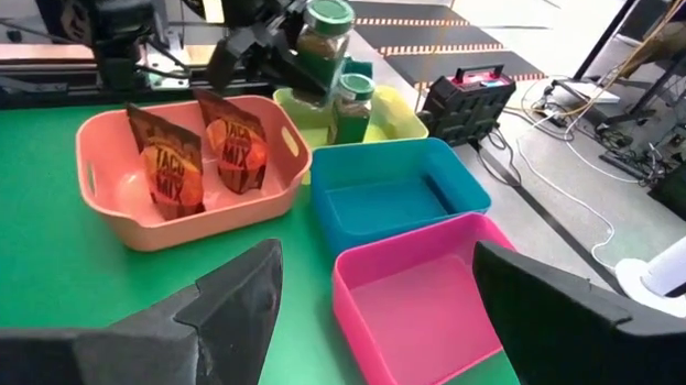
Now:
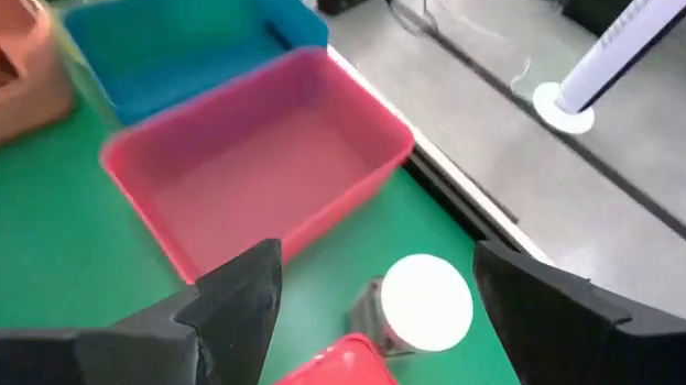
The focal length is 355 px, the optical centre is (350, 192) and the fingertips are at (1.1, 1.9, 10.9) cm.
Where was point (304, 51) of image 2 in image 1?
[473, 212]
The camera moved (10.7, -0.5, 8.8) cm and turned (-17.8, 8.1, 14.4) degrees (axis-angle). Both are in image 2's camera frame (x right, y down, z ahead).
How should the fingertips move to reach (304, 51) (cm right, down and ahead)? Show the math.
Same point in image 1: (473, 212)
Lens distortion: small
With the camera's turn undone = (473, 212) rotated by (17.8, -8.1, -14.4) degrees = (410, 76)
Parallax in x = 410 - 304 = 106 px
Pixels from centre = 410 - 350 = 60 px
Depth = (focal length · move right - pixels from centre · move ahead) / parallax = (355 · 10.7 - 60 · 8.8) / 106 = (3798.5 - 528) / 106 = 3270.5 / 106 = 30.9 cm
Right of the camera ≈ -4.0 cm
Down from the camera ≈ -12.4 cm
From the fingertips = (right, down, depth) - fingertips = (-4.0, -12.4, 30.9) - (1.1, 1.9, 10.9) = (-5.1, -14.3, 20.0) cm
Is that point where the fingertips would close? no
